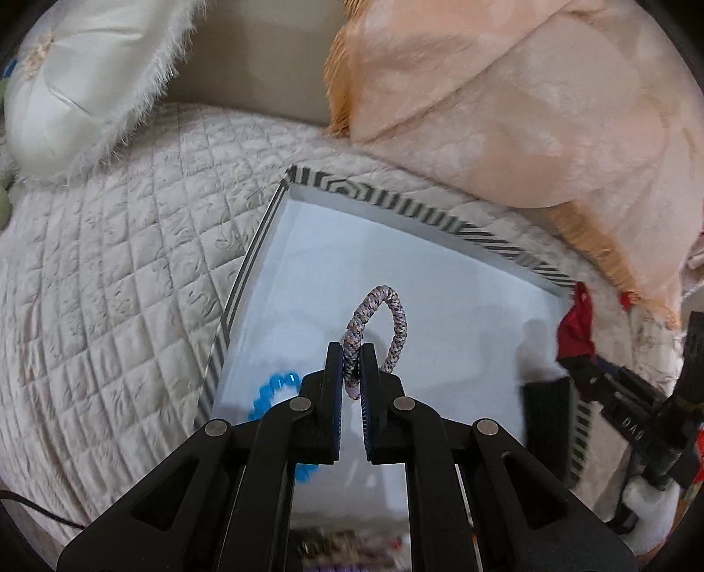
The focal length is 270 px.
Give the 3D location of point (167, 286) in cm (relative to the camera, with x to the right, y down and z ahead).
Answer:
(-13.3, -0.2, 16.8)

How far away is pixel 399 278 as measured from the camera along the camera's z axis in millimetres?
208

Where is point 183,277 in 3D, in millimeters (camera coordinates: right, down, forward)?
(-121, -8, 174)

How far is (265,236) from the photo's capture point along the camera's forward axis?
17.5cm

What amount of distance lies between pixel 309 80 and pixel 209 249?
0.226 metres

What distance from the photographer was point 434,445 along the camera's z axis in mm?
60

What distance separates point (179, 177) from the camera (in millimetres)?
205

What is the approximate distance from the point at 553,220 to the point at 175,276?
1.353ft

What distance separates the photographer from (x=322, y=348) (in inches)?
6.84

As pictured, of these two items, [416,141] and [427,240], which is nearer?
[427,240]

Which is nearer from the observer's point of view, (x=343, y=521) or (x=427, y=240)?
(x=343, y=521)

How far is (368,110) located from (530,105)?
171mm

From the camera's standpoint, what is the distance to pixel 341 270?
19.8cm

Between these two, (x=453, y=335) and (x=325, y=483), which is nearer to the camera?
(x=325, y=483)

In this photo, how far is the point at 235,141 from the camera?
24.1 cm

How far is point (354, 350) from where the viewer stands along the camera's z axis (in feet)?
0.394

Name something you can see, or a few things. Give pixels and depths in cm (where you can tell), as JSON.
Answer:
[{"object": "white fringed pillow", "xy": [79, 75]}, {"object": "blue spiral hair tie", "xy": [271, 390]}, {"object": "braided grey-lilac hair tie", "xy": [379, 326]}, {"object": "shallow white box", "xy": [440, 308], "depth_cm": 20.7}, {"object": "quilted cream bedspread", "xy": [132, 247], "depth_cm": 17.0}, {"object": "fringed peach blanket", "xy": [506, 97], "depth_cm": 18.5}]

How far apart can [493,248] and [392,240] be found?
9.8cm
